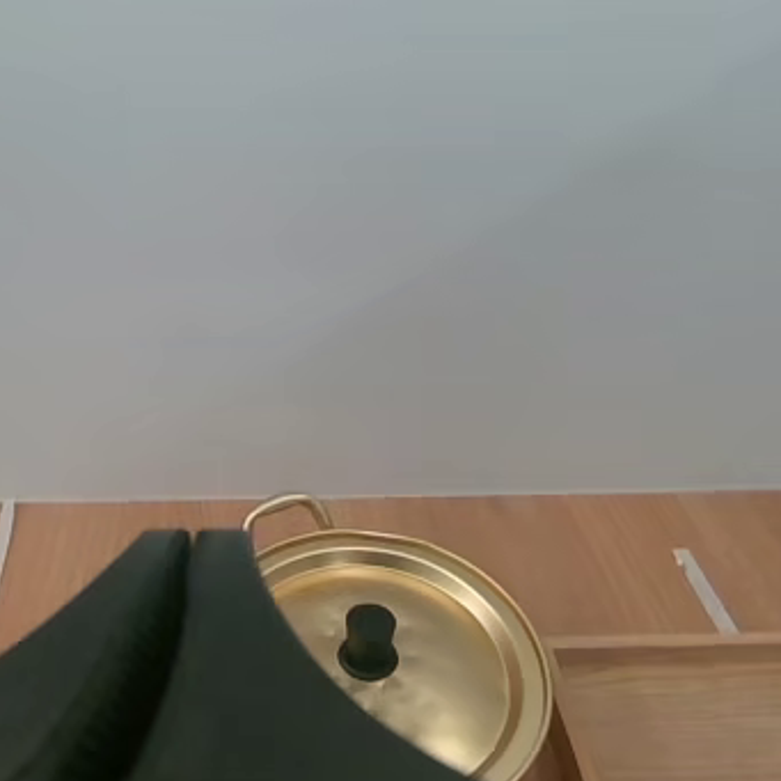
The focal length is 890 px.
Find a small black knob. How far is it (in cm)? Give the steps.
Location: (369, 656)
Endpoints: (367, 605), (367, 679)
Size in the image = 679 - 605 = 74 px
Actual size ~ 3.1 cm
Depth = focal length * actual size / size in the image = 890 * 3.1 / 74 = 37.3 cm
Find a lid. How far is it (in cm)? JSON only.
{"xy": [415, 633], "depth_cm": 39.6}
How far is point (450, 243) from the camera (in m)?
0.56
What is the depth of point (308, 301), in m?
0.57
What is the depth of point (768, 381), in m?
0.65
